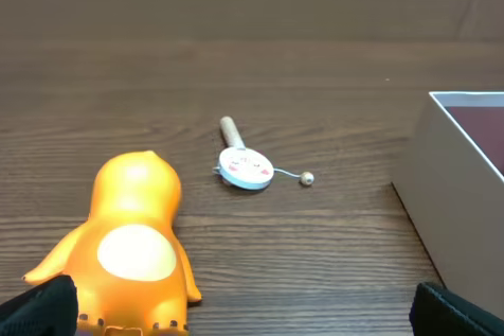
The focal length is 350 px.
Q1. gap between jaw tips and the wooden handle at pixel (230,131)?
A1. I'd put it at 26.0 centimeters.

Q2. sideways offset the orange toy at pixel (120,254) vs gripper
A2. Maybe 6.1 centimeters left.

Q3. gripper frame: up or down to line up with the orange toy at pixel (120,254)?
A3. To aim directly at the orange toy at pixel (120,254), the end effector must shift, in its own frame, down.

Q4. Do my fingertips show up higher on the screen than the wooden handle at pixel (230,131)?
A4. No.

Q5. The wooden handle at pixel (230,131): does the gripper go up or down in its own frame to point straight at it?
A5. For pointing at the wooden handle at pixel (230,131), the required vertical shift in the tool frame is down.

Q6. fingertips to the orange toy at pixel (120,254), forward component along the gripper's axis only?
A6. The orange toy at pixel (120,254) is 6.0 centimeters ahead.

